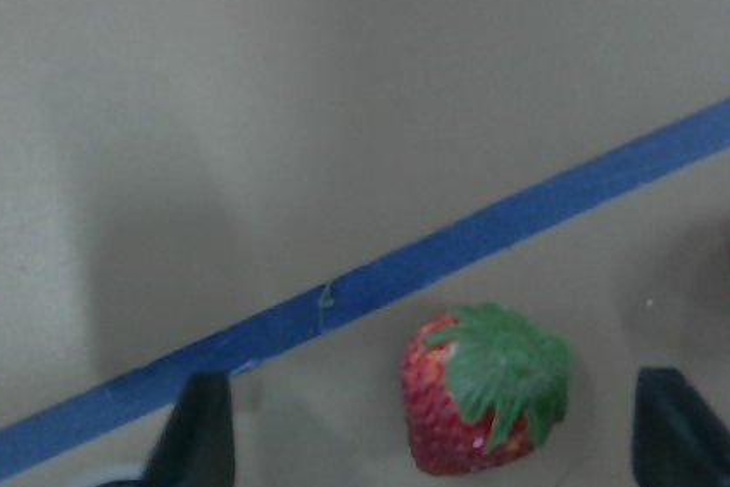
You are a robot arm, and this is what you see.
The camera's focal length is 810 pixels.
In the real world, how wide is the strawberry @ (484, 373) (cm)?
=> approximately 3.0 centimeters
What's the depth to the strawberry @ (484, 373) (cm)?
=> approximately 14.0 centimeters
